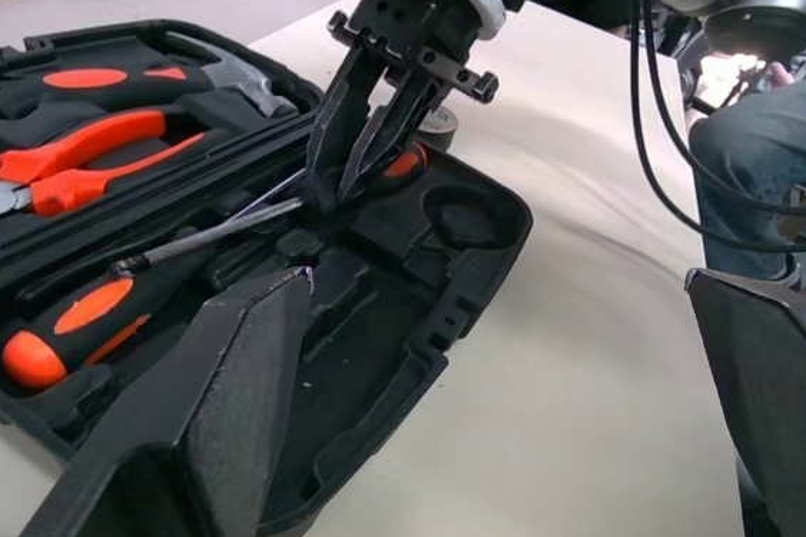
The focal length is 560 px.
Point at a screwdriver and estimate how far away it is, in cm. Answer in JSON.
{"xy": [102, 314], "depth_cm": 19.9}
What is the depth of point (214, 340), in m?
0.07
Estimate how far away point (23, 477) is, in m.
0.17
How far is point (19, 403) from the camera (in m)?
0.17
